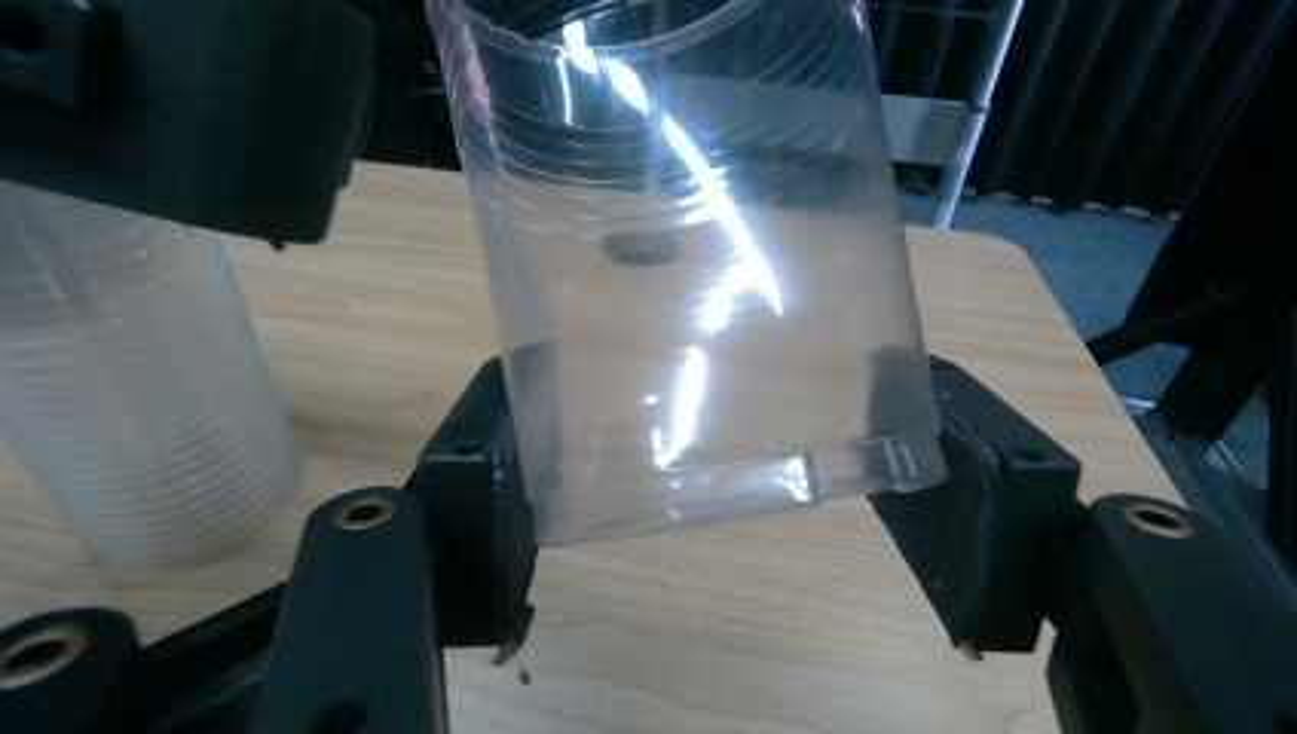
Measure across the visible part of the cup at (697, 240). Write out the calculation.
Real size ≈ 4.8 cm
Edges: (491, 277), (898, 204)
Size in pixels = sqrt((898 - 491)^2 + (277 - 204)^2) = 413 px
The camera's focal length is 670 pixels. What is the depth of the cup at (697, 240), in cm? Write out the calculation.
Depth = focal length * real size / size in pixels = 670 * 4.8 / 413 = 7.8 cm
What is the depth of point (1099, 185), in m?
2.00
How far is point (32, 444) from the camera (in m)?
0.18
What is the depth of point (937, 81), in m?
1.90
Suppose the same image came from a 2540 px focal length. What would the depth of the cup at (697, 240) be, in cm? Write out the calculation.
Depth = focal length * real size / size in pixels = 2540 * 4.8 / 413 = 29.5 cm
